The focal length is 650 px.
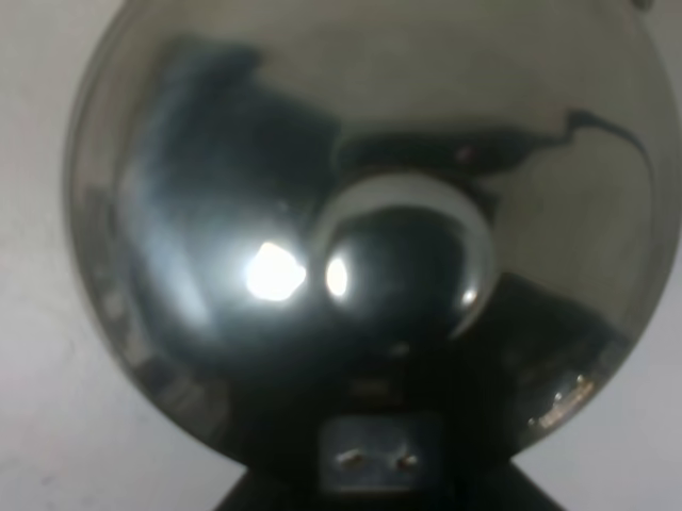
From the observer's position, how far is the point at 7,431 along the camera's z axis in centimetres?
18.2

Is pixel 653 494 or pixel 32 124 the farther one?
pixel 653 494

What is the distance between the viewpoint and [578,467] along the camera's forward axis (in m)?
0.200

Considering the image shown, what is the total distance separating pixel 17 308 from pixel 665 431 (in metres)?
0.189

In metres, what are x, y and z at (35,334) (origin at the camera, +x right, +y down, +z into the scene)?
(-0.082, 0.021, 0.174)

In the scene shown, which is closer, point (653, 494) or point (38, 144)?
point (38, 144)

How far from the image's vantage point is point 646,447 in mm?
200

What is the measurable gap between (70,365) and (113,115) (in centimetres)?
6.9

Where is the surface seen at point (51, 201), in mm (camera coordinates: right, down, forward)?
(-73, -14, 165)

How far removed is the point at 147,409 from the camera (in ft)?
0.600

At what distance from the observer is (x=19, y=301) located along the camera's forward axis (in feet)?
0.562

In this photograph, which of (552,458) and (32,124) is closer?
(32,124)

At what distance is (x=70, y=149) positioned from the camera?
0.162 metres

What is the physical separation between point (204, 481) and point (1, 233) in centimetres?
8.9

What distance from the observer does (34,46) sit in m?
0.154

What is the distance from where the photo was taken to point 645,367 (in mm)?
193

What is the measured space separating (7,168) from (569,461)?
177mm

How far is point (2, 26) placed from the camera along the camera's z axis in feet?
0.498

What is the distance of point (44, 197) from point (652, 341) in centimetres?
17.2

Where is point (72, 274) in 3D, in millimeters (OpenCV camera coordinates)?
(-70, 4, 170)
